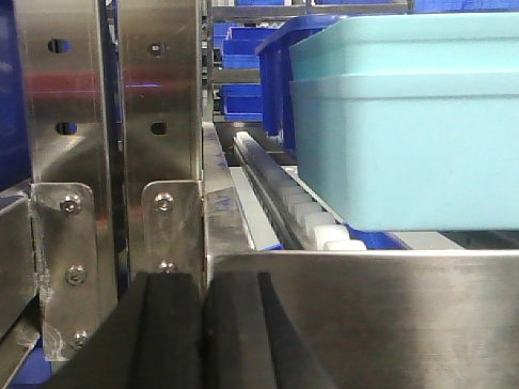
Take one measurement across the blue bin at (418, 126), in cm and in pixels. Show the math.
Real size ≈ 13.4 cm
Endpoints: (417, 15), (420, 229)
Size in pixels = √((420 − 417)² + (229 − 15)²) = 214 px
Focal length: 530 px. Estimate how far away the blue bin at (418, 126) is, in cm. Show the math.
Depth = focal length × real size / size in pixels = 530 × 13.4 / 214 = 33.2 cm
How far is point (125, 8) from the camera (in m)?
0.303
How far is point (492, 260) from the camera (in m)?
0.225
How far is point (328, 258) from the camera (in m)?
0.229
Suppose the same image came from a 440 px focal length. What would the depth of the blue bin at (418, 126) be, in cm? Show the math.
Depth = focal length × real size / size in pixels = 440 × 13.4 / 214 = 27.6 cm
